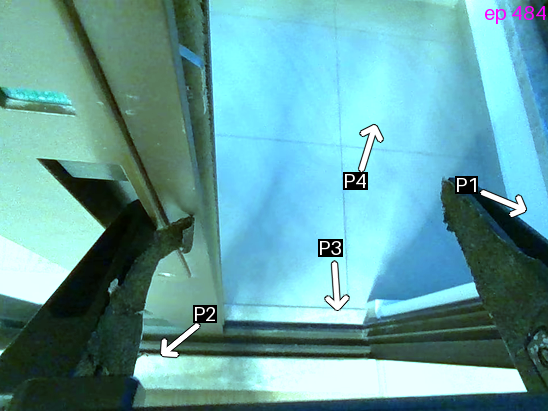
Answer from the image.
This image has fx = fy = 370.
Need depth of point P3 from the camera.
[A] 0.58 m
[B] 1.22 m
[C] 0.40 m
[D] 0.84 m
[B] 1.22 m
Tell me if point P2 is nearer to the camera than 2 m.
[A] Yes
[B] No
[A] Yes
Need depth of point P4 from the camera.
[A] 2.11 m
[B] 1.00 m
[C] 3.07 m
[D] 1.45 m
[D] 1.45 m
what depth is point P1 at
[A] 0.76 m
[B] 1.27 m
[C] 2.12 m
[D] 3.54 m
[B] 1.27 m
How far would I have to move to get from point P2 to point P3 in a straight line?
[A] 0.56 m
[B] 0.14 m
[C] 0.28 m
[A] 0.56 m
